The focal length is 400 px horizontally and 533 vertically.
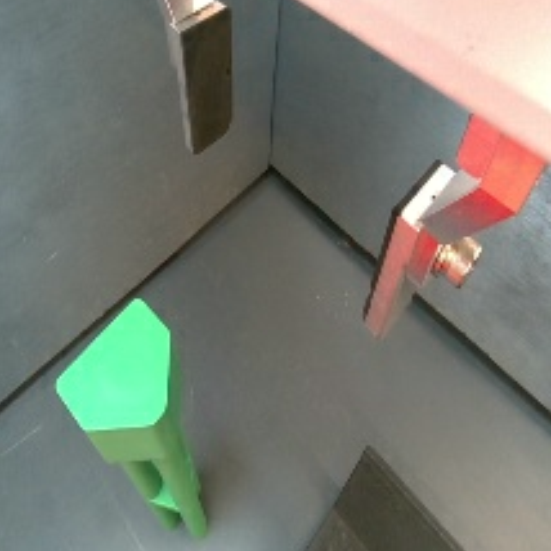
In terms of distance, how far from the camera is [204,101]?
13.0cm

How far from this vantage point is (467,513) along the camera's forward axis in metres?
0.27

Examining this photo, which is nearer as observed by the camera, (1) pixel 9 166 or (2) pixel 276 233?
(1) pixel 9 166

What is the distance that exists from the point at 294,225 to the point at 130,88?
0.17 m

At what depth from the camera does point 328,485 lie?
0.27 metres

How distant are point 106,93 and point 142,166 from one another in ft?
0.16

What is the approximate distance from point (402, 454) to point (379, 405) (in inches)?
1.20

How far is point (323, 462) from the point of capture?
28.0cm

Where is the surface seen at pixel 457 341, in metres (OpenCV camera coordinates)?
(0.146, 0.040, 0.328)

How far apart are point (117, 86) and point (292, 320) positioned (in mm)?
202

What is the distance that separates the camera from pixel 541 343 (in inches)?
11.57

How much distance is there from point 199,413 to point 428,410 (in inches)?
6.68

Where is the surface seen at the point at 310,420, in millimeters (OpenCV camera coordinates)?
(25, 80, 294)

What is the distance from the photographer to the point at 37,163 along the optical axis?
0.966 ft

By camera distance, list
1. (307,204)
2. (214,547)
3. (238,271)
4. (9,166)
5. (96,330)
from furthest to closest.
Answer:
1. (307,204)
2. (238,271)
3. (96,330)
4. (9,166)
5. (214,547)

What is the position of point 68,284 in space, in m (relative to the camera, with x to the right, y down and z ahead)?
(-0.162, 0.005, 0.308)

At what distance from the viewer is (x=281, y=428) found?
290mm

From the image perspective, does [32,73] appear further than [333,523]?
Yes

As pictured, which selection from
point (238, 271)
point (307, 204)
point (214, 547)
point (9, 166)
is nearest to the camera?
point (214, 547)

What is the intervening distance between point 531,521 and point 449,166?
0.656 ft

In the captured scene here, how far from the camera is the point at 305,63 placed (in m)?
0.39

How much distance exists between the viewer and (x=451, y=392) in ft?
1.01

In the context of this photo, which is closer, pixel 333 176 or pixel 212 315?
pixel 212 315
